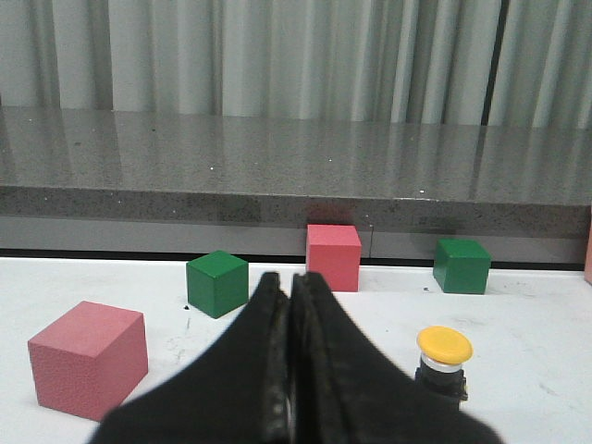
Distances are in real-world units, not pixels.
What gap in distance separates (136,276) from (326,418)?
1.726 ft

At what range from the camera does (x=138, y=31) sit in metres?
1.096

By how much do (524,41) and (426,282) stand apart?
2.842ft

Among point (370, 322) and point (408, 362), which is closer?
point (408, 362)

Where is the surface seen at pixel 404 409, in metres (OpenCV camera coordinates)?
(0.015, 0.028, 0.062)

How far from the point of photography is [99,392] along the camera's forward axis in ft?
1.068

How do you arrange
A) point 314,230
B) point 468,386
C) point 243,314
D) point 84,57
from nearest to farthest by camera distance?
point 243,314 < point 468,386 < point 314,230 < point 84,57

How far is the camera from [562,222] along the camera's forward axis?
1.895ft

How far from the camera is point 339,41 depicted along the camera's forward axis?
1.147 meters

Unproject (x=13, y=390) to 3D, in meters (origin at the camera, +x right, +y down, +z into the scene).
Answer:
(-0.223, 0.149, 0.359)

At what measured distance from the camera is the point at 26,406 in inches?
13.51

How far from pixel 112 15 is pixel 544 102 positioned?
1.083 metres

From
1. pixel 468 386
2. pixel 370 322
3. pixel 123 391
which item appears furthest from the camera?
pixel 370 322

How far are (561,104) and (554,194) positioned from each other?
726mm

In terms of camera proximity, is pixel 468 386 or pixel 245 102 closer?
pixel 468 386

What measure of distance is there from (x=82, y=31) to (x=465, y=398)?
1130mm

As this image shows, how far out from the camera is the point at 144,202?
566 millimetres

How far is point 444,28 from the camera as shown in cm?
111.7

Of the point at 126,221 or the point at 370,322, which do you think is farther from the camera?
the point at 126,221

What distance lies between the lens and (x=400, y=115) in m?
1.182

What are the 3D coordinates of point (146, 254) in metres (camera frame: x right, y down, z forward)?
(-0.196, 0.070, 0.596)

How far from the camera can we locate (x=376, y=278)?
0.566m

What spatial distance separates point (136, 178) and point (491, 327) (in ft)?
1.518
